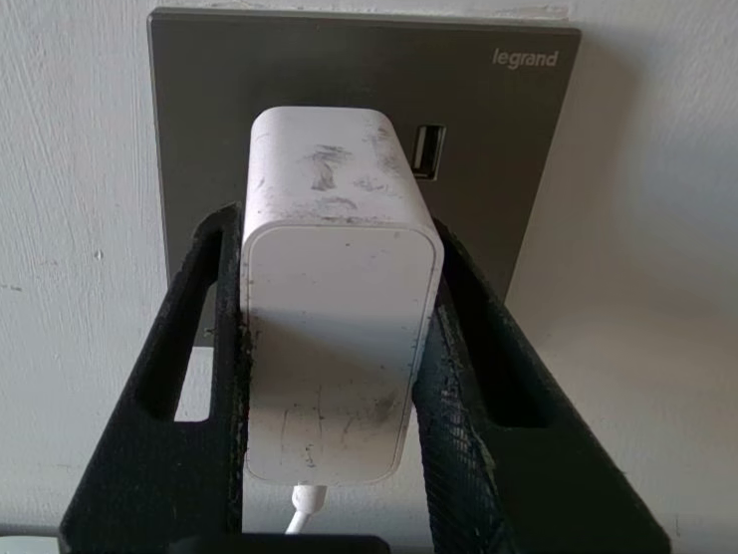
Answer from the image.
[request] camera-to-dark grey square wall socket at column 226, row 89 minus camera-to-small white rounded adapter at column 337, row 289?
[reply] Approximately 4.0cm.
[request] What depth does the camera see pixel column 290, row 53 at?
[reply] Approximately 13.7cm.
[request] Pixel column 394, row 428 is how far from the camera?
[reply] Approximately 11.6cm.
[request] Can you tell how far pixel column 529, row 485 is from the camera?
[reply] Approximately 7.4cm.
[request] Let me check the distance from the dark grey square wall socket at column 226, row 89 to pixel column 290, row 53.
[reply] Approximately 1.6cm.
